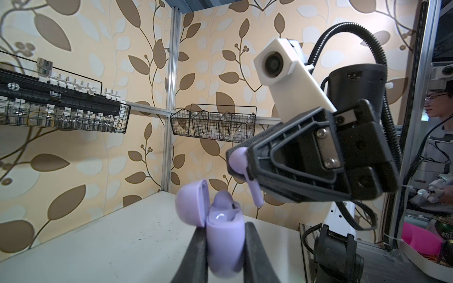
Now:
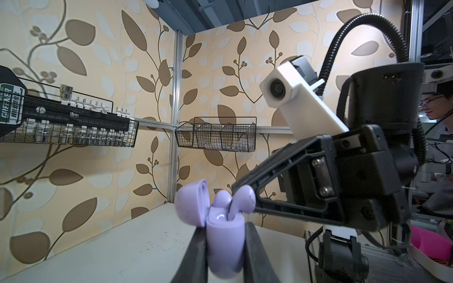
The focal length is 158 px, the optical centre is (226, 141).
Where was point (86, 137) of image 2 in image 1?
[70, 120]
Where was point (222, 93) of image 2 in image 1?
[221, 79]
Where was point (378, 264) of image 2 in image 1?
[370, 258]
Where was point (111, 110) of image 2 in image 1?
[100, 92]
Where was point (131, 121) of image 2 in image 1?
[122, 105]
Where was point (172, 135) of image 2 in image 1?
[167, 122]
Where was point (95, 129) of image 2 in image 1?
[80, 111]
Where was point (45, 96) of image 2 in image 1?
[22, 71]
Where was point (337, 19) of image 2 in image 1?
[349, 4]
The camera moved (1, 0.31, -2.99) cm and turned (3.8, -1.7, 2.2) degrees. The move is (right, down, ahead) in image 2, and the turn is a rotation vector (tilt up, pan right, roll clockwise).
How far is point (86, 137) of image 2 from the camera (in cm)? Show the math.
Match in image 1: (70, 120)
Lens distortion: small
Corrected for the turn = (70, 120) rotated by (-3.8, 1.7, -2.2) degrees = (79, 137)
Disparity in x = 79 - 86 = -7 px, too small to triangulate
Depth by eye ≈ 42.5 cm
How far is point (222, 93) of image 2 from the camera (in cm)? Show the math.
Match in image 1: (221, 79)
Lens distortion: small
Corrected for the turn = (221, 79) rotated by (-3.8, 1.7, -2.2) degrees = (224, 91)
Disparity in x = 224 - 222 = 2 px, too small to triangulate
Depth by eye ≈ 84.8 cm
